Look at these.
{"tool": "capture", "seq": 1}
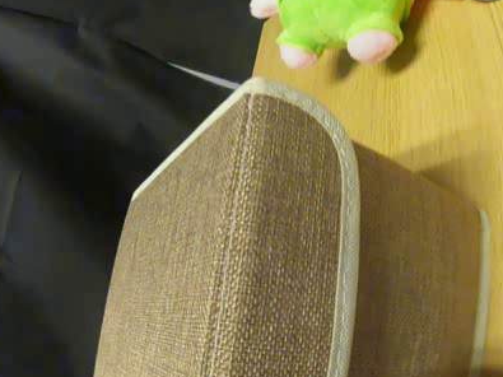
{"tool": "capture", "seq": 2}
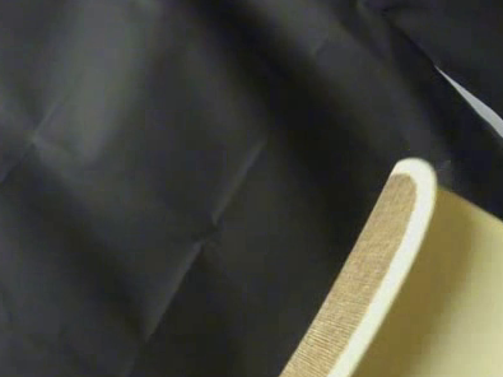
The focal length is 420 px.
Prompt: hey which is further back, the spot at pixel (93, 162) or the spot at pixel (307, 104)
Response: The spot at pixel (307, 104).

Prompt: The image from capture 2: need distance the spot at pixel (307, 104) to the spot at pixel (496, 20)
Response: ~19.3 inches.

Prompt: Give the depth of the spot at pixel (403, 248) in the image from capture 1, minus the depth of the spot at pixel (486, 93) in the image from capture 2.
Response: -28.7 inches.

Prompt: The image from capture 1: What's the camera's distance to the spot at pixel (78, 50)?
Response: ~38.7 inches.

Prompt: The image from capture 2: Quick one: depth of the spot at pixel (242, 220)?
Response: ~29.2 inches.

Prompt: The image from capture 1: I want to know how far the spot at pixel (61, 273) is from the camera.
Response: ~32.6 inches.

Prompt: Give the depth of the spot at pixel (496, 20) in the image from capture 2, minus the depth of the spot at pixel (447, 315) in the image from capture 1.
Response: 20.8 inches.

